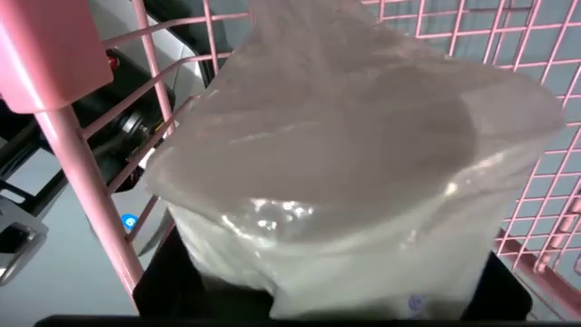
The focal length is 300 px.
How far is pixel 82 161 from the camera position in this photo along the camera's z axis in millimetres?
107

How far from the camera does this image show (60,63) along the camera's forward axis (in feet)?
0.31

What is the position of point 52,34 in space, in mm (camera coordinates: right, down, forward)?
(-73, -40, 93)

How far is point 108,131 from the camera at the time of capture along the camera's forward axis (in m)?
0.65

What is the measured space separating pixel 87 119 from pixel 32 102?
0.65 m

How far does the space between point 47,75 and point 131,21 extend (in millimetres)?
529

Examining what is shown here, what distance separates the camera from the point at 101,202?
0.382ft

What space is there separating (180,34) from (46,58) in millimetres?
511

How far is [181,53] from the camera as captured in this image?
21.35 inches

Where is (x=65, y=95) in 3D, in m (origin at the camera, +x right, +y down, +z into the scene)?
(-0.071, -0.022, 0.096)

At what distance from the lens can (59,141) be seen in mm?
101

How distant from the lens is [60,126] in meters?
0.10

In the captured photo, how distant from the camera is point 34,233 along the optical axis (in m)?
0.51

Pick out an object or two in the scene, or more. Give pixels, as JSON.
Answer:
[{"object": "clear-wrapped package", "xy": [363, 182]}]
